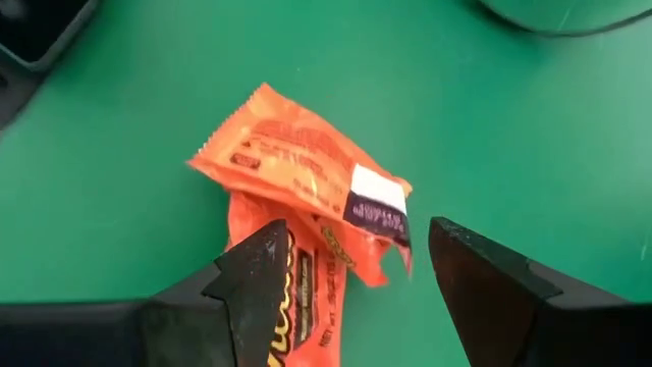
**Give the vertical distance between the gripper's pointing direction and the orange packet at <275, 154> in the hand-mounted camera view. I need it in inches. Roughly is fine.**
Go 1 in up.

**Looking at this frame, should the TCP go left to align with the orange packet at <275, 154>?**
Yes.

